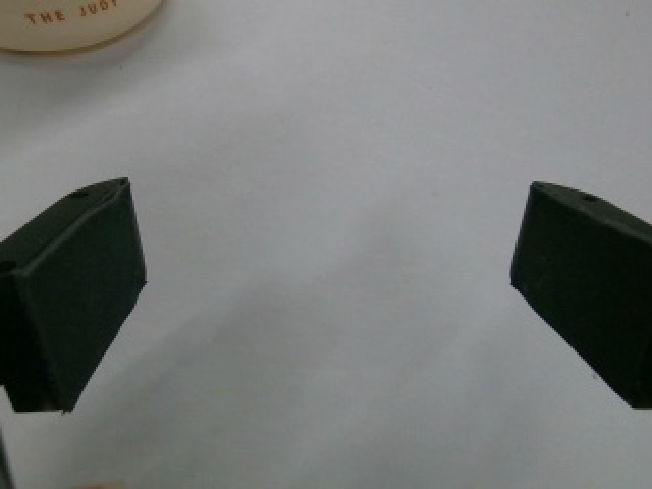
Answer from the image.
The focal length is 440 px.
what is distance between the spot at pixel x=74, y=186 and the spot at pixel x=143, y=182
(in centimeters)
2.2 cm
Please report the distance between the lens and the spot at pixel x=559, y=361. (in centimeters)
14.2 cm
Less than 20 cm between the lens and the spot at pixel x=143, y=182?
yes
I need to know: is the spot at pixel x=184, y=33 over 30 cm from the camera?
no
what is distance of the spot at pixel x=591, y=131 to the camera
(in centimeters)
19.5 cm
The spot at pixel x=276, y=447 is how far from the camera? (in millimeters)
116 mm
